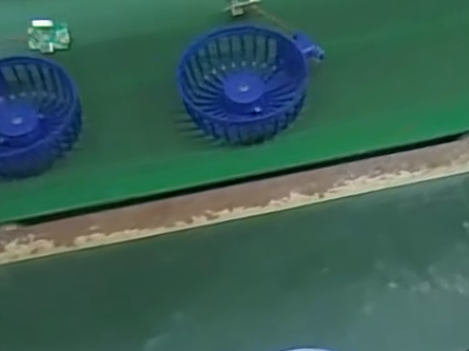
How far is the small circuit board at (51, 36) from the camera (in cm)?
50.9
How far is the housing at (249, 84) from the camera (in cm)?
45.9
